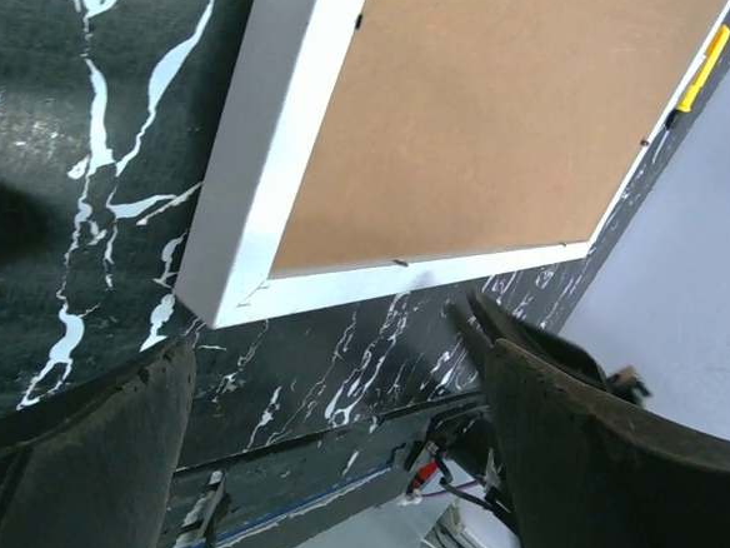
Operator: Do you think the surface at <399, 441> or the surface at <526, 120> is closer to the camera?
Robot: the surface at <526, 120>
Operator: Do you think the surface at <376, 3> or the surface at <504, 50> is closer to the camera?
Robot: the surface at <376, 3>
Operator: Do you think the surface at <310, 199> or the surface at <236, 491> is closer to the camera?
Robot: the surface at <310, 199>
